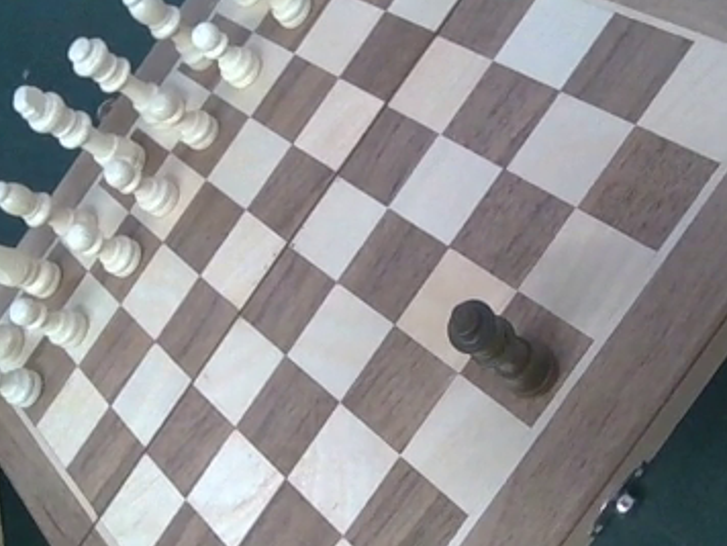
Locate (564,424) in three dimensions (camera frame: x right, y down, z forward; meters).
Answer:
(0.056, 0.042, 0.216)

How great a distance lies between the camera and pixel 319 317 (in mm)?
276

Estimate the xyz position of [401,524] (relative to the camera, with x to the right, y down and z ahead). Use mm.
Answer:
(11, 74, 232)

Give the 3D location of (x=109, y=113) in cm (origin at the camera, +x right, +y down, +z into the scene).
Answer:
(-11.5, -7.2, 38.8)

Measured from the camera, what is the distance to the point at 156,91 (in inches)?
13.62

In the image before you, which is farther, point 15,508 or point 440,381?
point 15,508

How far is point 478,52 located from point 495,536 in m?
0.163

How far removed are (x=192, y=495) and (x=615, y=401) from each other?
5.92 inches

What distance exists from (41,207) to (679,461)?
0.267 metres

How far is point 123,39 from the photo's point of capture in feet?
1.474

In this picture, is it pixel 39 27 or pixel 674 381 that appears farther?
pixel 39 27

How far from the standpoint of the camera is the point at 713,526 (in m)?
0.207

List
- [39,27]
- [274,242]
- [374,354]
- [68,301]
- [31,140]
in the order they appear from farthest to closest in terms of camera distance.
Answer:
1. [39,27]
2. [31,140]
3. [68,301]
4. [274,242]
5. [374,354]

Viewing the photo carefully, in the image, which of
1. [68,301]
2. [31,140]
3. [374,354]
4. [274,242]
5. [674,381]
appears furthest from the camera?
[31,140]

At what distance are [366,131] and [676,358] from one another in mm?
142

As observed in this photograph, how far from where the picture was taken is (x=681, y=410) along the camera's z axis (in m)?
0.218

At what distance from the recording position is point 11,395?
0.337 meters

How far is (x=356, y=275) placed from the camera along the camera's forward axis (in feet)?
0.900

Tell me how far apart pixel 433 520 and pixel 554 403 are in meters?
0.049

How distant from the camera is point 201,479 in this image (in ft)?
0.913

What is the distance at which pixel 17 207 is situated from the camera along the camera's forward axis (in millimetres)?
337

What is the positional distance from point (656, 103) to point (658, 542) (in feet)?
0.424

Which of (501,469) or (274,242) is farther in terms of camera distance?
(274,242)
